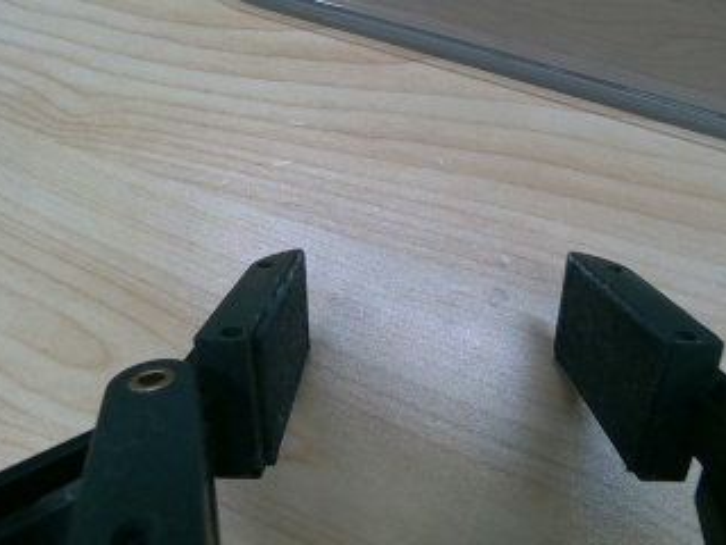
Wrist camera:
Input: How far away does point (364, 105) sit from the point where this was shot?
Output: 14.3 cm
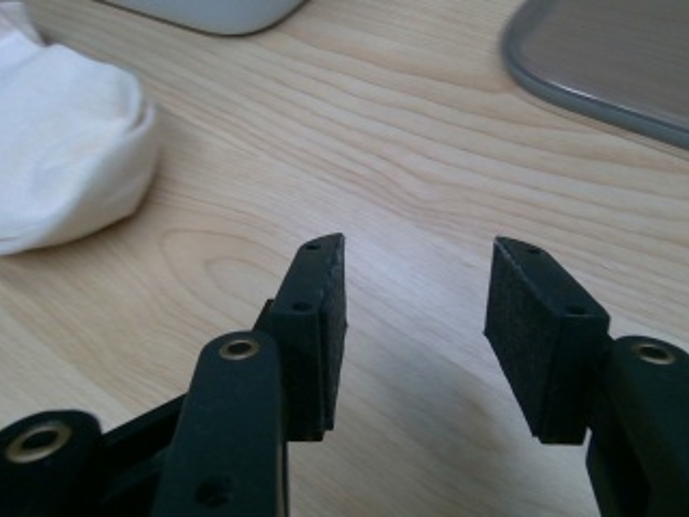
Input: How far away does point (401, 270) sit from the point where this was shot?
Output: 14.2 cm
